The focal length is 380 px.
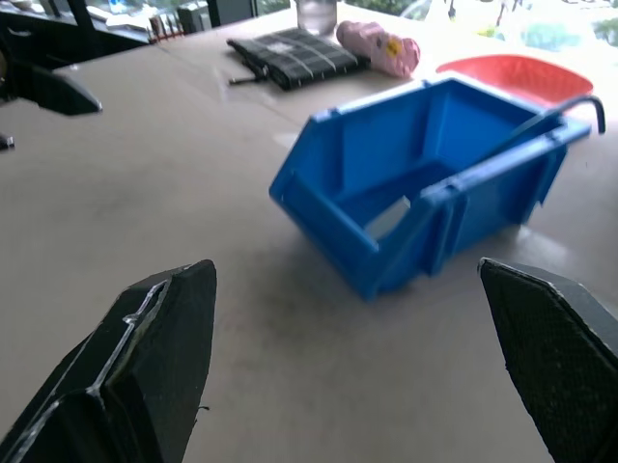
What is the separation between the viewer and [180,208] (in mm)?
325

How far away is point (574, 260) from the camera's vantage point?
0.248m

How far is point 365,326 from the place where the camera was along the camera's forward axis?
8.90 inches

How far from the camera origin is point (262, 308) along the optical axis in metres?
0.243

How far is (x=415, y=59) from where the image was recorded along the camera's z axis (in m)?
0.506

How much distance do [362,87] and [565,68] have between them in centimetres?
23.3

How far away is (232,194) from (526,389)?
0.288 metres

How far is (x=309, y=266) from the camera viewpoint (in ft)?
0.877

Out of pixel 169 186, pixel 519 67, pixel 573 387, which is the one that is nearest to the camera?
pixel 573 387

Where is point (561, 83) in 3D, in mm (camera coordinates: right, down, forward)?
(287, -166, 420)

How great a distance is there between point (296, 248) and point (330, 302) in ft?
0.184

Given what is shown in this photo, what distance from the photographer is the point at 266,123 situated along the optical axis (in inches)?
18.01

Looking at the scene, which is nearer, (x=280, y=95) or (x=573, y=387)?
(x=573, y=387)

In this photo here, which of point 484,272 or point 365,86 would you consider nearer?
point 484,272

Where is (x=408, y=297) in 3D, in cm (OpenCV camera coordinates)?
(6.5, 4.1, 23.7)

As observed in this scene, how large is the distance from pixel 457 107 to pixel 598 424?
0.954ft

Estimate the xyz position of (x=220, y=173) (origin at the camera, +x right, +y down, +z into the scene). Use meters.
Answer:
(-0.081, -0.056, 0.366)

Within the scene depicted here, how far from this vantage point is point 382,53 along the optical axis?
0.501m

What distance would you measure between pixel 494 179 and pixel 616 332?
0.571 feet

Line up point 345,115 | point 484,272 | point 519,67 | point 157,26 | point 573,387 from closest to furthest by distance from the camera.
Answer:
point 573,387 < point 484,272 < point 345,115 < point 519,67 < point 157,26

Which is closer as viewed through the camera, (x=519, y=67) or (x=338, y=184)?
(x=338, y=184)

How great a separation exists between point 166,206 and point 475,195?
0.803 ft

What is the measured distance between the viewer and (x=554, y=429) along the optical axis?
0.070 m
